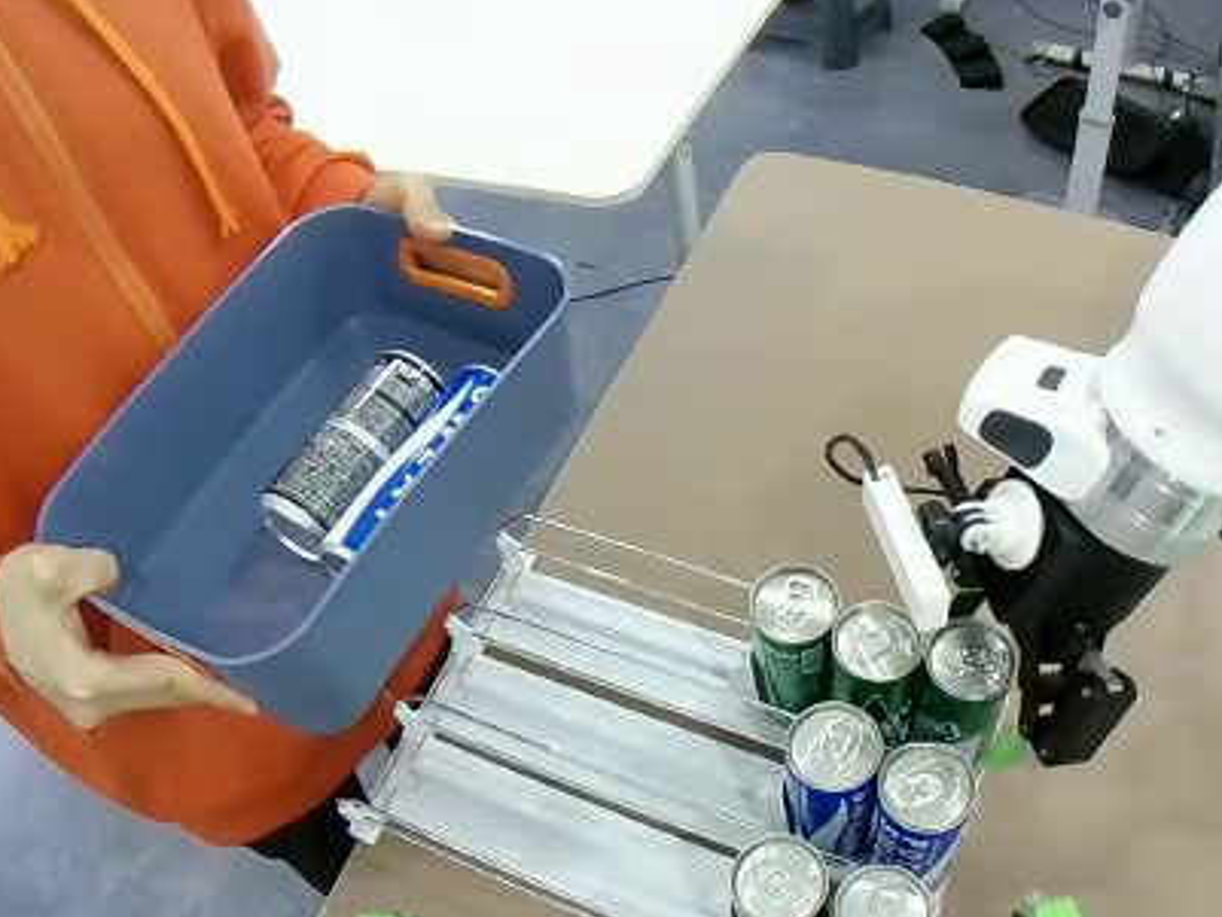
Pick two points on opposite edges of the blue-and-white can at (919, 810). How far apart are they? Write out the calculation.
Physical size ≈ 4.8 cm
Endpoints: (879, 806), (970, 815)
Size in pixels = √((970 - 879)² + (815 - 806)²) = 91 px
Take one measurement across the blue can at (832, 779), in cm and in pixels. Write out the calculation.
Physical size ≈ 4.8 cm
Endpoints: (786, 773), (877, 785)
Size in pixels = √((877 - 786)² + (785 - 773)²) = 92 px
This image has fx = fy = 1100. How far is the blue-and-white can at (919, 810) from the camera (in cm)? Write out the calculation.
Distance from the camera = focal length · physical size / size in pixels = 1100 · 4.8 / 91 = 58.0 cm
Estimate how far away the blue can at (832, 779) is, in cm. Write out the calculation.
Distance from the camera = focal length · physical size / size in pixels = 1100 · 4.8 / 92 = 57.4 cm
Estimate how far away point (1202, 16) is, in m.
2.829
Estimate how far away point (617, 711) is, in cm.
73.9
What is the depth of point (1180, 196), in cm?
234.5
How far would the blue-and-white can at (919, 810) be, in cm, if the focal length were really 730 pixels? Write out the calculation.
Distance from the camera = focal length · physical size / size in pixels = 730 · 4.8 / 91 = 38.5 cm
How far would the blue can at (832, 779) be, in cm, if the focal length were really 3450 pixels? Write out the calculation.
Distance from the camera = focal length · physical size / size in pixels = 3450 · 4.8 / 92 = 180.0 cm
